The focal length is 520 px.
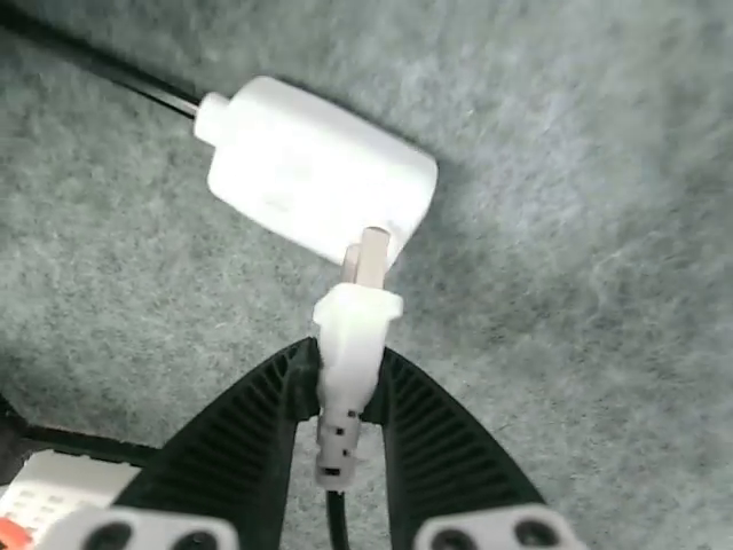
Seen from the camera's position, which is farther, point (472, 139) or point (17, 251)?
point (17, 251)

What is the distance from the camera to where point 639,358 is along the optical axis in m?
0.169

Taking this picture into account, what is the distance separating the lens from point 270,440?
9.7cm

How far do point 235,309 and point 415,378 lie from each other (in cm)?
7.6

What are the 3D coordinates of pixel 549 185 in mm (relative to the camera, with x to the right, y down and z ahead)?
(51, -23, 142)

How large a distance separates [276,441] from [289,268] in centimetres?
7.1

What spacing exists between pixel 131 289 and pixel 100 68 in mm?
67

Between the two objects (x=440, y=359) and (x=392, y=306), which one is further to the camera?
(x=440, y=359)

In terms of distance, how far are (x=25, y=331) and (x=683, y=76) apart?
21.2 cm

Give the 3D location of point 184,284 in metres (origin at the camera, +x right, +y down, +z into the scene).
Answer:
(-0.056, 0.005, 0.165)

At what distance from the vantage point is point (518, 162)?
5.50 inches

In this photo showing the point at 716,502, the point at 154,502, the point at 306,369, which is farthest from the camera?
the point at 716,502

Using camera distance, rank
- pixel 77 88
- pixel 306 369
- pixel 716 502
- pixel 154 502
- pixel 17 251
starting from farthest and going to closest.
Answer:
pixel 716 502 > pixel 17 251 > pixel 77 88 > pixel 306 369 > pixel 154 502

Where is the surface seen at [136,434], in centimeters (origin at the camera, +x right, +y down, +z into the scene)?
(-8.6, 6.3, 20.0)

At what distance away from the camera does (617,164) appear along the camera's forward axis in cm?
13.8

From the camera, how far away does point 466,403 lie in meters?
0.183

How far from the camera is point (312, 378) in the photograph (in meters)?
0.118

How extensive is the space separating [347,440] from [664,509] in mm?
163

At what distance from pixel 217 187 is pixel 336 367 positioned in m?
0.058

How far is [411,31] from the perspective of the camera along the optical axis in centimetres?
12.6

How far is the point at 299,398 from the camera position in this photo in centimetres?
11.4

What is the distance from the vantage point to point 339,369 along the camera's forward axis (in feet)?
0.387

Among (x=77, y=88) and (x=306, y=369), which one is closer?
(x=306, y=369)
